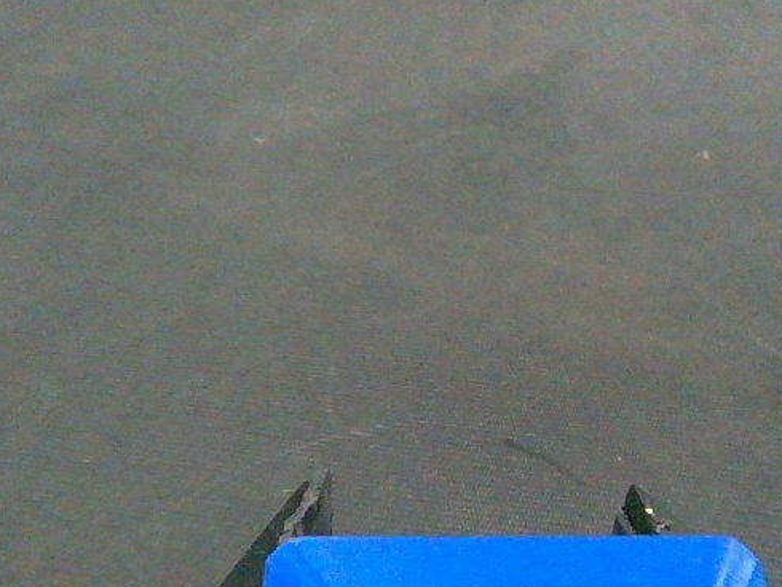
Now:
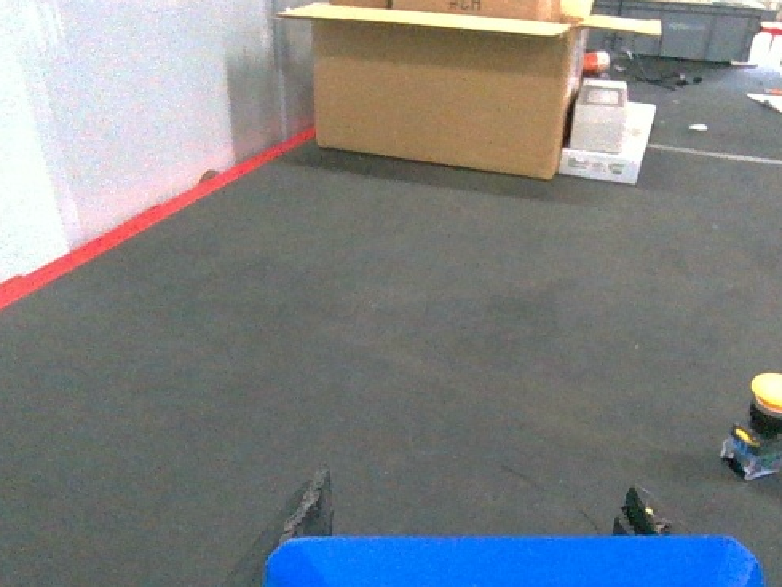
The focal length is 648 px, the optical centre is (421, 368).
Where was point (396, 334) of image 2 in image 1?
[298, 187]
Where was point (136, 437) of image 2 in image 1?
out of view
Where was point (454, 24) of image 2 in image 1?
out of view
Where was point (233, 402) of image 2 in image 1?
[6, 373]
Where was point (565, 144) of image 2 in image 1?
out of view
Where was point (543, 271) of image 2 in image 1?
[530, 41]
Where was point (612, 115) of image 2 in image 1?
out of view
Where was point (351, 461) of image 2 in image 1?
[221, 477]
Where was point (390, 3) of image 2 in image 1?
out of view
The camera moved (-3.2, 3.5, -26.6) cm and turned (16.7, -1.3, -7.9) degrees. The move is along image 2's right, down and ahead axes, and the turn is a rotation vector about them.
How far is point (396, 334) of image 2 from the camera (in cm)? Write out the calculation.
Match in image 1: (298, 187)
Lens distortion: small
With the camera's turn undone = (298, 187) rotated by (-16.7, 1.3, 7.9) degrees = (330, 367)
Shift in x = 330 − 396 = -66 px
Pixels from centre = 330 − 421 = -91 px
Depth = (focal length × move right − pixels from centre × move ahead) / shift = (648 × (-3.2) − (-91) × (-26.6)) / (-66) = (-2073.6 − 2420.6) / (-66) = -4494.2 / (-66) = 68.1 cm
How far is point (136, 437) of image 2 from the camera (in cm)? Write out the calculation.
Match in image 1: out of view, so can't triangulate
Depth ≈ 52.8 cm
